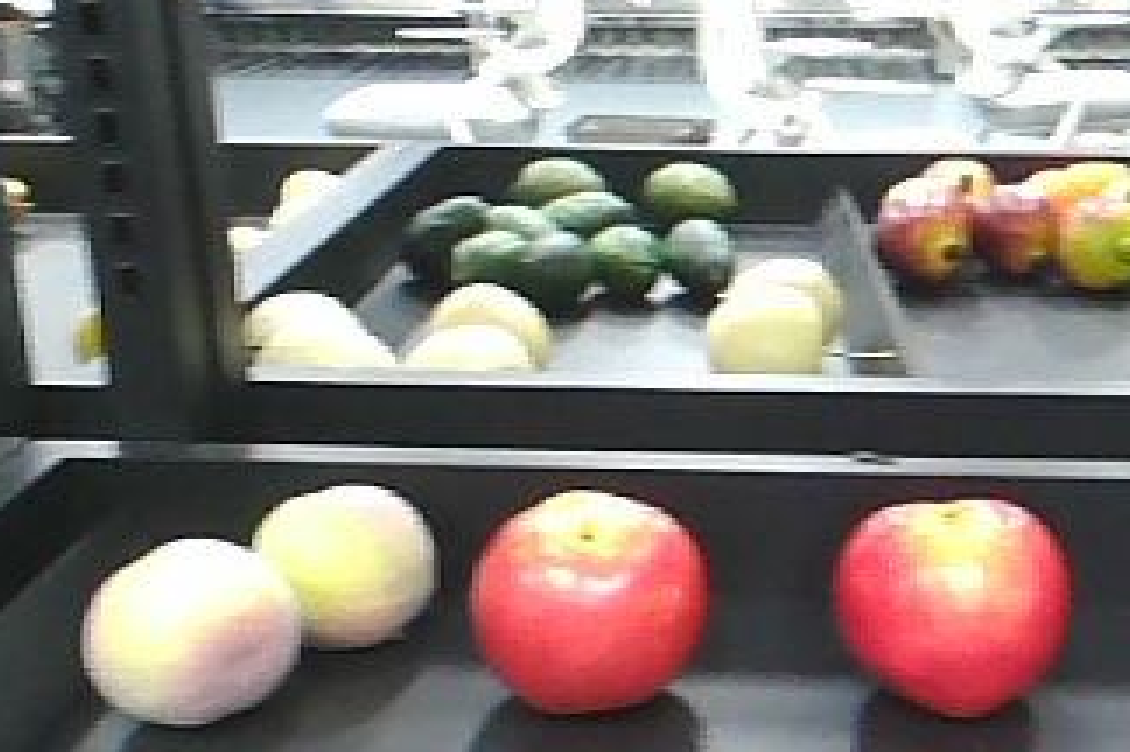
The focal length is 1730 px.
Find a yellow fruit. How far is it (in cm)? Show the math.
Position in the image: (351, 547)
Opposite edges: (314, 492), (397, 634)
Apparent size = sqrt((397 - 314)^2 + (634 - 492)^2) = 164 px
Real size: about 7.5 cm
Distance from the camera = focal length * real size / apparent size = 1730 * 7.5 / 164 = 79.1 cm
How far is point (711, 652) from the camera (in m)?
0.80
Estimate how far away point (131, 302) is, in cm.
84.2
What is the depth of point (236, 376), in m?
0.91
